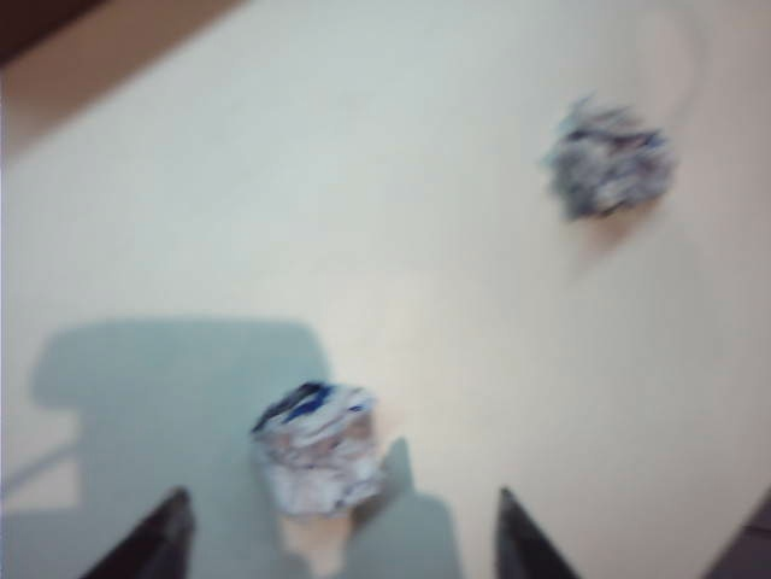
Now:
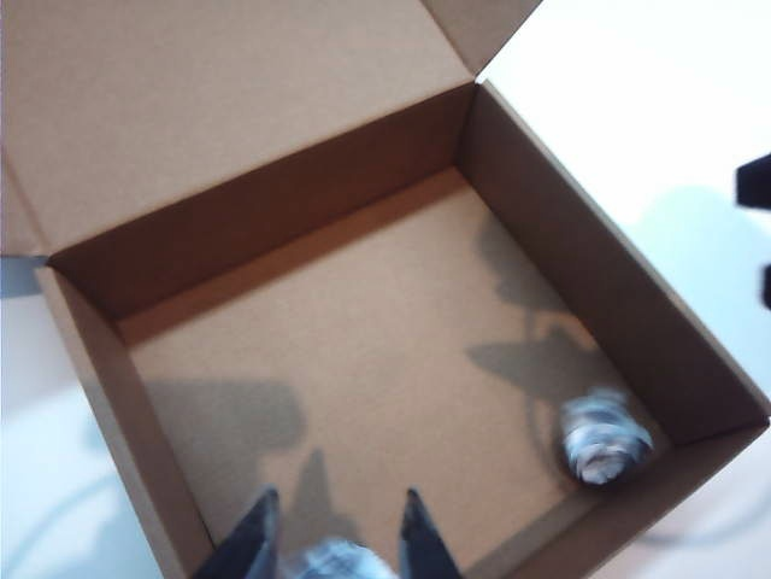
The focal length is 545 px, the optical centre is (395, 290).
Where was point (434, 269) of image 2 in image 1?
out of view
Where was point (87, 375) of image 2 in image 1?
out of view
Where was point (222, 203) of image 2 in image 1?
out of view
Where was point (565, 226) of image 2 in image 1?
out of view
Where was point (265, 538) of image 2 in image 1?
on the gripper
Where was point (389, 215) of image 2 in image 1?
out of view
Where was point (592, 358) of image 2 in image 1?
out of view
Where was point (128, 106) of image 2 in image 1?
out of view
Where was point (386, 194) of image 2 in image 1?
out of view
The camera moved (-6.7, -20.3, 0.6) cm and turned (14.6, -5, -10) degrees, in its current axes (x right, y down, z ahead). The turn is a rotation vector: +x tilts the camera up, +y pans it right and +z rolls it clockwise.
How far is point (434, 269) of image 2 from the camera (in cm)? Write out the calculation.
In image 1: out of view, so can't triangulate
Estimated depth ≈ 28.2 cm
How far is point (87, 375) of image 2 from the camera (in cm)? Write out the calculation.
In image 1: out of view, so can't triangulate
Estimated depth ≈ 18.8 cm
